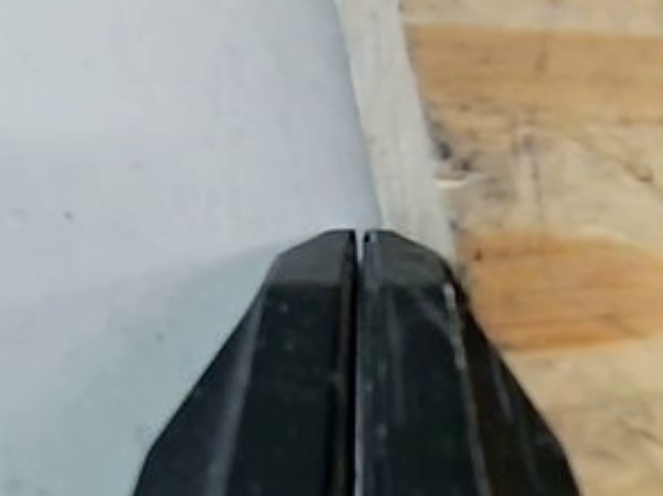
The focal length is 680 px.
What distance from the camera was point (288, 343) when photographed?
0.235 ft

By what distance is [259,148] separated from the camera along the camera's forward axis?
115 mm

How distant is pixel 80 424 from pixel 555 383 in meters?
0.064

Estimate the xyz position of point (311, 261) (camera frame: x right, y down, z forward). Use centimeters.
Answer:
(-0.3, 0.2, 8.7)

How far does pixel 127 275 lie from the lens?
0.344 ft

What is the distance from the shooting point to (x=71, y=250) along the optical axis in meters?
0.104

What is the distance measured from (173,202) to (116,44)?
0.031m

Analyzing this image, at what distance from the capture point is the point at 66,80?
0.112m

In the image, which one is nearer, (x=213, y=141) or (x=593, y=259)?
(x=593, y=259)

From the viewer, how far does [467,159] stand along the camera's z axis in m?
0.091

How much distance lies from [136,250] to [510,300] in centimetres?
5.6

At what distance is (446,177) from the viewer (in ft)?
0.294

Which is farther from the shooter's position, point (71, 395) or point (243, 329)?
point (71, 395)

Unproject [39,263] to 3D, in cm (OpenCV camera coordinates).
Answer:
(-4.3, 0.2, 10.3)

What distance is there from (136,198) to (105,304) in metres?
0.017

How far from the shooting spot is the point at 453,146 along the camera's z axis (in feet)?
0.298

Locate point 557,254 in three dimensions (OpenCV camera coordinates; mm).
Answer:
(29, 1, 89)

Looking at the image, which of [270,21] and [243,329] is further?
[270,21]

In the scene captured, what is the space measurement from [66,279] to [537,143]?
0.233ft

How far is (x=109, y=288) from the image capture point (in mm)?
104
